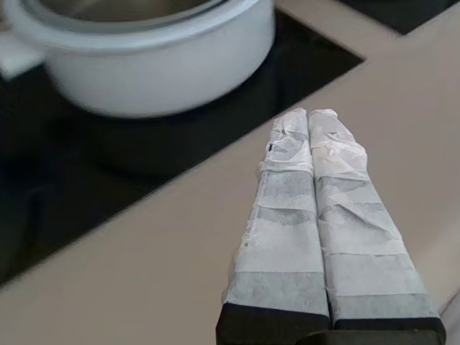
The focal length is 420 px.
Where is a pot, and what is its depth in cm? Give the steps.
Position in the image: (161, 62)
Edges: (4, 15), (274, 15)
Size in pixels = 274 - 4 = 270 px
Physical size ~ 31.3 cm
Depth = focal length * physical size / size in pixels = 420 * 31.3 / 270 = 48.7 cm
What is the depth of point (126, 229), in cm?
42.5
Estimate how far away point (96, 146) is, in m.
0.498
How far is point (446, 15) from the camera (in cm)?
62.8
